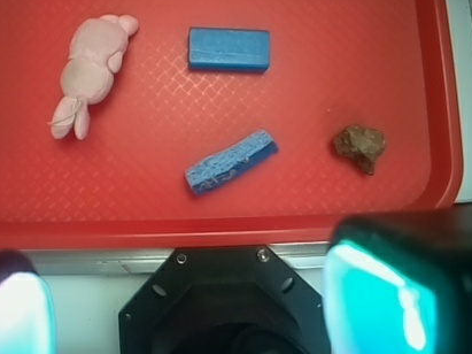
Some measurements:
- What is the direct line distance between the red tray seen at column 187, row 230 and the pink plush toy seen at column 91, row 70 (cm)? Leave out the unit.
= 13.8
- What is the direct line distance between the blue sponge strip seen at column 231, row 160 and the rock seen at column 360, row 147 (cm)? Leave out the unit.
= 9.7
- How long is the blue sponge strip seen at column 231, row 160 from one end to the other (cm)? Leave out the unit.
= 7.3
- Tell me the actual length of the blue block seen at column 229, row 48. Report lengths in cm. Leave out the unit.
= 6.4
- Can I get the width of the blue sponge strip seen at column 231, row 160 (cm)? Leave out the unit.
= 2.3
